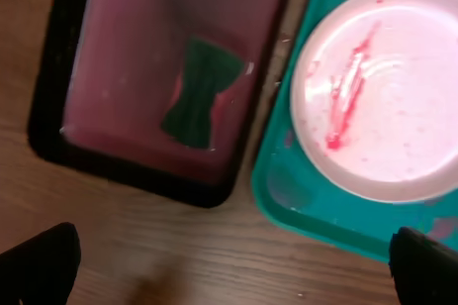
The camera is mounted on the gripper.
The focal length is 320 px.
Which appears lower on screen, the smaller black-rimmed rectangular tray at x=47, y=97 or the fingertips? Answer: the fingertips
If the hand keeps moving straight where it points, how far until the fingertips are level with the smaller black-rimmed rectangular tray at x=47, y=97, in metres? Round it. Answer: 0.20 metres
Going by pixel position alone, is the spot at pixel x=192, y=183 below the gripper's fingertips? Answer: no
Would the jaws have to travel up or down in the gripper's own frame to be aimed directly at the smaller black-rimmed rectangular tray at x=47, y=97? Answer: down
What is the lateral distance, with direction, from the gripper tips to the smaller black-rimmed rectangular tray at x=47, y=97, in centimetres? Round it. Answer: 17 centimetres to the left
